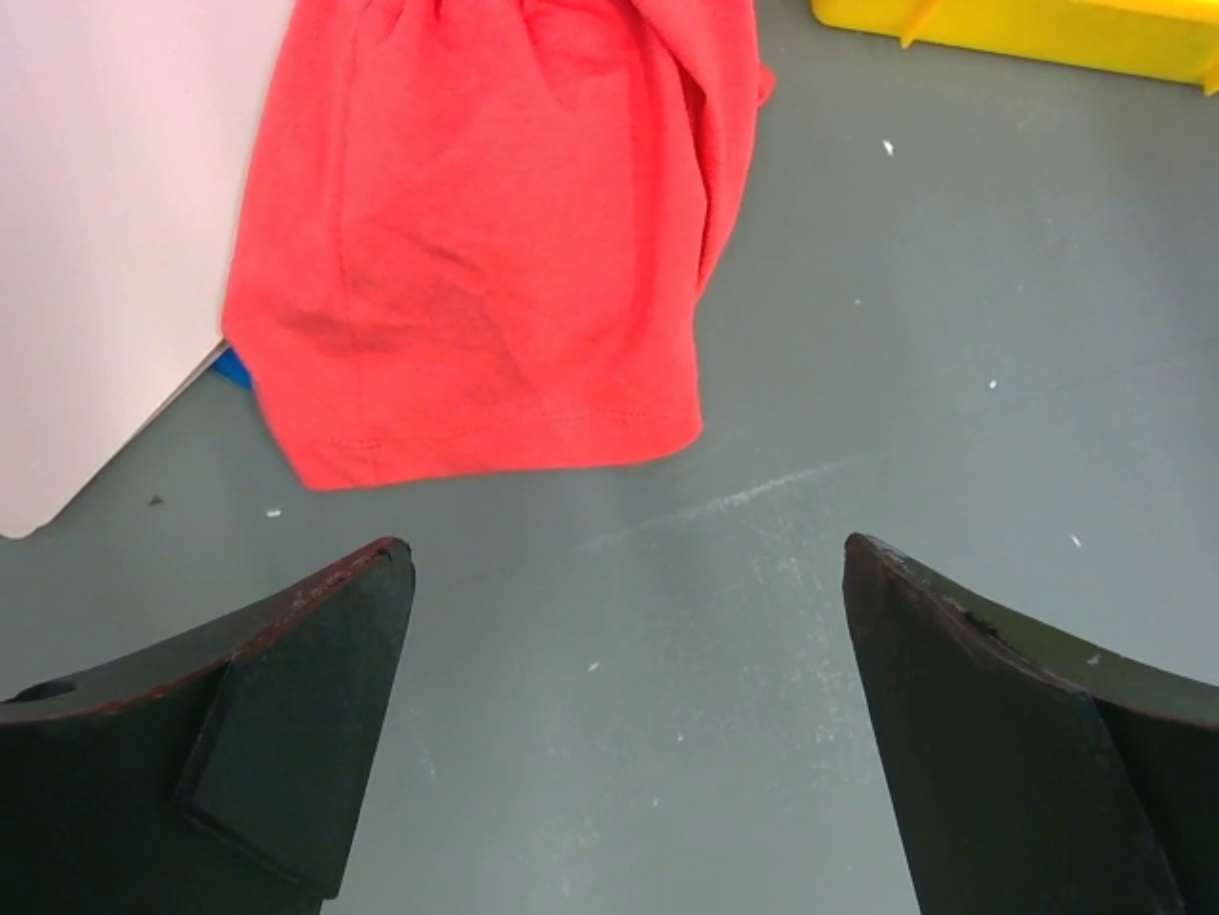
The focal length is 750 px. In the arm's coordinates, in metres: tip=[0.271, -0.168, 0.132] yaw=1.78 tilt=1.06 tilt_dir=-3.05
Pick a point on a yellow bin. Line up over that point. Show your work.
Yellow bin: pixel (1162, 39)
Spot straight below the gripper: (563, 571)
Offset right in the image ~ 0.239 m
Offset up in the image ~ 0.214 m
Image right, in the arm's axes = (cos(yaw), sin(yaw)) = (cos(1.78), sin(1.78)) = (-0.208, 0.978)
Image up, in the arm's axes = (-sin(yaw), cos(yaw)) = (-0.978, -0.208)
Move = offset right * image right + offset up * image up = 0.239 * (-0.208, 0.978) + 0.214 * (-0.978, -0.208) = (-0.259, 0.189) m
Goal = tip + move = (0.271, -0.168) + (-0.259, 0.189) = (0.012, 0.021) m
Distance to move = sqrt((-0.259)**2 + 0.189**2) = 0.321 m
Lined up already (within 0.02 m)? 0.321 >= 0.02, so no
